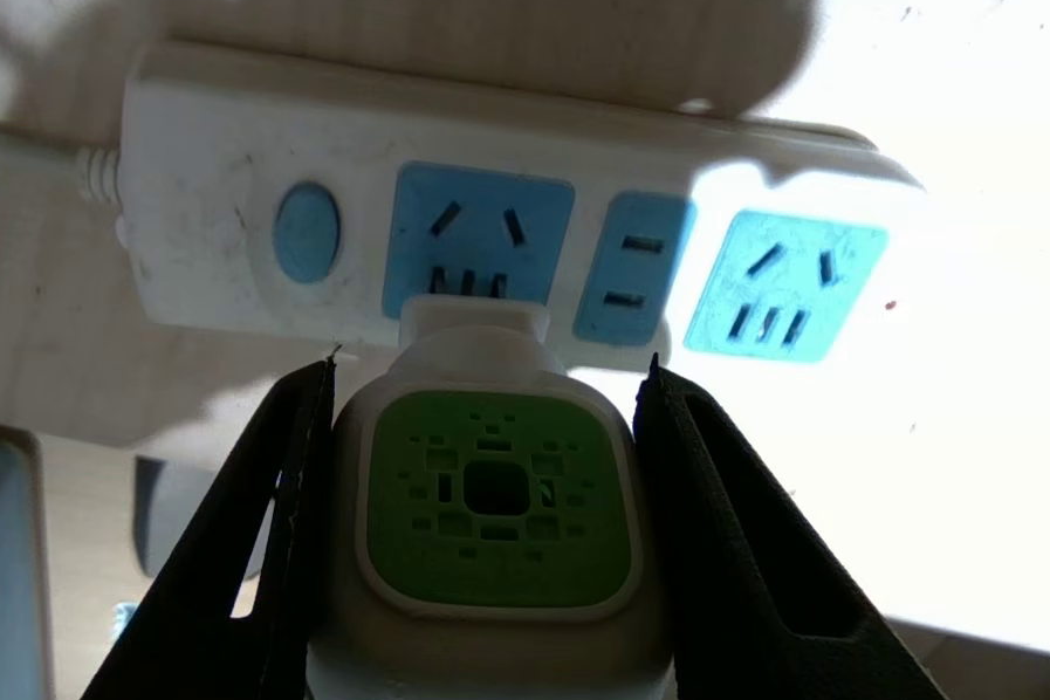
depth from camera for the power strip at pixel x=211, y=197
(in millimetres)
I'd estimate 144 millimetres.
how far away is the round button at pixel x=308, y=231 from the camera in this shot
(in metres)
0.144 metres or so.
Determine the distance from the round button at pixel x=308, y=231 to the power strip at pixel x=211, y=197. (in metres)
approx 0.020 metres
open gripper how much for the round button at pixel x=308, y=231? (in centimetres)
Around 1.3 centimetres, I'd say.
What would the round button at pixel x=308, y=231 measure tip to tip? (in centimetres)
It measures roughly 2.0 centimetres.
